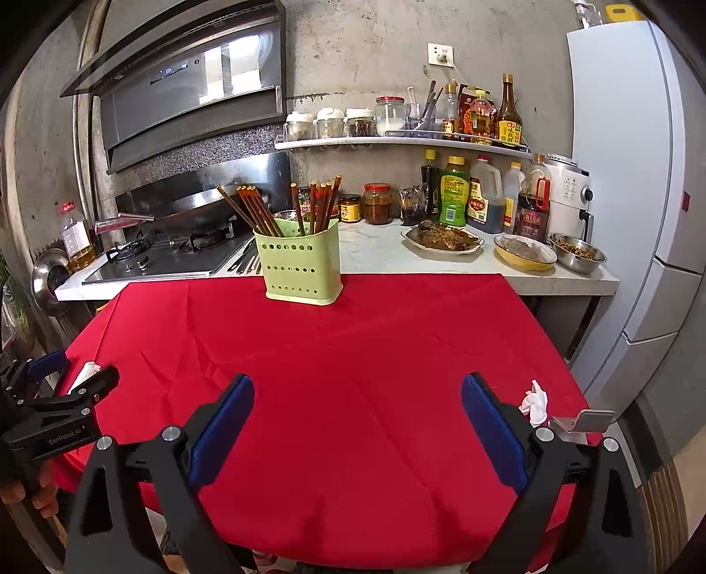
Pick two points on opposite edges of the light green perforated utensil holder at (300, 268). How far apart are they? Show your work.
Actual size ≈ 14.1 cm
Edges: (261, 264), (339, 259)
Apparent size = √((339 − 261)² + (264 − 259)²) = 78 px
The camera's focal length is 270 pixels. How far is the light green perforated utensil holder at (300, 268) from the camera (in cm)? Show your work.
Depth = focal length × actual size ÷ apparent size = 270 × 14.1 ÷ 78 = 48.8 cm
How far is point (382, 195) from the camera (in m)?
0.82
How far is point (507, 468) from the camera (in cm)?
6.4
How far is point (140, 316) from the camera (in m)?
0.46
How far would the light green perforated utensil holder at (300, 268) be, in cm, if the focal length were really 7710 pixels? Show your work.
Depth = focal length × actual size ÷ apparent size = 7710 × 14.1 ÷ 78 = 1393.7 cm
